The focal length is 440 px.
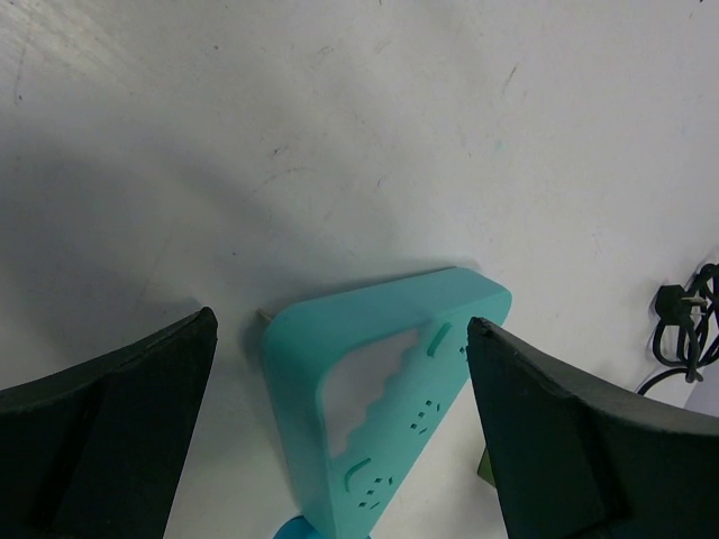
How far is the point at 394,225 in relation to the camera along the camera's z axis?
0.670 ft

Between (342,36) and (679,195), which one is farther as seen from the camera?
(679,195)

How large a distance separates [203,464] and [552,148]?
0.821ft

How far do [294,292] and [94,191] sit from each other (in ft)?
0.27

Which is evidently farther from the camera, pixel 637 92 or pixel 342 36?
pixel 637 92

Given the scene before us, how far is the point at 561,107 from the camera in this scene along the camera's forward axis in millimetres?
254

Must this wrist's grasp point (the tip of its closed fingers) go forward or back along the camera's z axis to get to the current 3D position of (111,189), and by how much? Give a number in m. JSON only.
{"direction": "back", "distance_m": 0.018}

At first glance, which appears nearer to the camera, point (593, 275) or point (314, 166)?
point (314, 166)

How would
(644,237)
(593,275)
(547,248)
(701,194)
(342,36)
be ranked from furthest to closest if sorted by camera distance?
(701,194)
(644,237)
(593,275)
(547,248)
(342,36)

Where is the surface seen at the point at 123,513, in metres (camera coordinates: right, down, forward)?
(-0.050, 0.052, 0.093)

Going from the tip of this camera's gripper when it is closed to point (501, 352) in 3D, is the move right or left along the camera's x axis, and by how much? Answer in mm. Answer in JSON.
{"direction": "right", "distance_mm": 43}

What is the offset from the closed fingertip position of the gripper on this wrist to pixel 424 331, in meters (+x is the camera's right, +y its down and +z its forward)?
(0.032, 0.006, 0.023)

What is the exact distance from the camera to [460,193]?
224 millimetres

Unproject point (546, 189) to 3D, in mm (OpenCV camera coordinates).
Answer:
(117, -51, 271)

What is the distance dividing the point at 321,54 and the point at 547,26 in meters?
0.14

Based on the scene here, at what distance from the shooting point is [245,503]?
0.663 ft

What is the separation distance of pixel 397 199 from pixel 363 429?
0.10 m

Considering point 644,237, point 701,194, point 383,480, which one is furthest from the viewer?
point 701,194

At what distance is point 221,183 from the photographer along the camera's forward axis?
0.15 meters

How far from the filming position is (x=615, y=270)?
1.215 ft

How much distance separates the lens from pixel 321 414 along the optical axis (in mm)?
145

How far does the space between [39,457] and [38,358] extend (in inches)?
3.17

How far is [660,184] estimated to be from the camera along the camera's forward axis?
37.3cm

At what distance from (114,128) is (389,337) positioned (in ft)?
0.36

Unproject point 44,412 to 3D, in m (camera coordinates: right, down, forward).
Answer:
(-0.050, 0.022, 0.069)

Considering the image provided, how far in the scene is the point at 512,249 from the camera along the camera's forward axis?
0.882ft

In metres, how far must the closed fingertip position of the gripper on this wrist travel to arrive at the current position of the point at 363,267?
0.06
